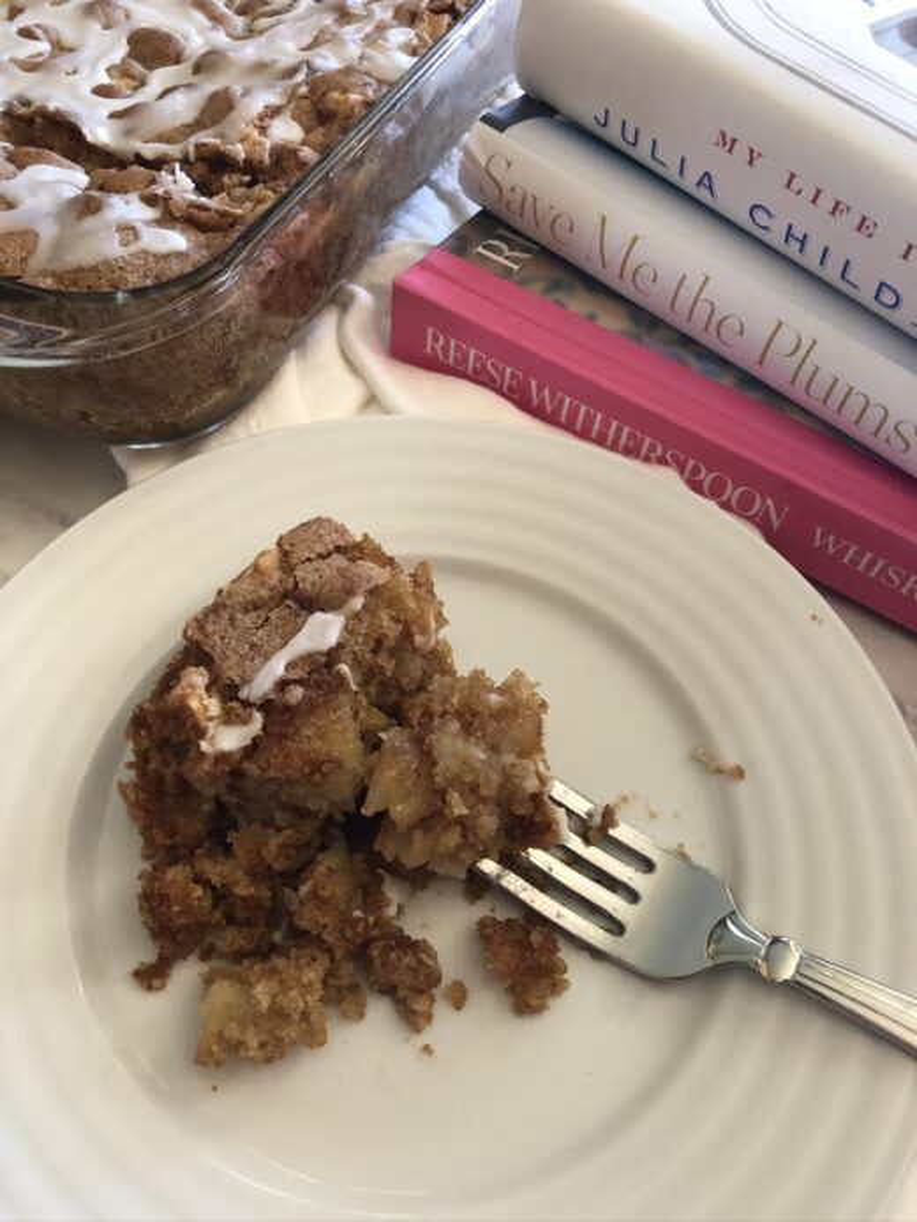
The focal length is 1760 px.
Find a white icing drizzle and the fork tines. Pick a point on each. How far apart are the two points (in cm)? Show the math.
White icing drizzle: at (300, 648), depth: about 38.1 cm
Fork tines: at (581, 875), depth: about 38.2 cm
Offset across the image: about 7.8 cm
Depth offset = 38.2 - 38.1 = 0.1 cm
Distance = sqrt(offset across the image^2 + depth offset^2) = sqrt(7.8^2 + 0.1^2) = 7.8 cm
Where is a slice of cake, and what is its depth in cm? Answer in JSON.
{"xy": [318, 789], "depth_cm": 37.8}
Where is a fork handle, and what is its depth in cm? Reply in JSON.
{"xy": [817, 979], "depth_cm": 35.5}
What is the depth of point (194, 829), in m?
0.385
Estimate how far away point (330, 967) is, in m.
0.371
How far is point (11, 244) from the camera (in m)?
0.446
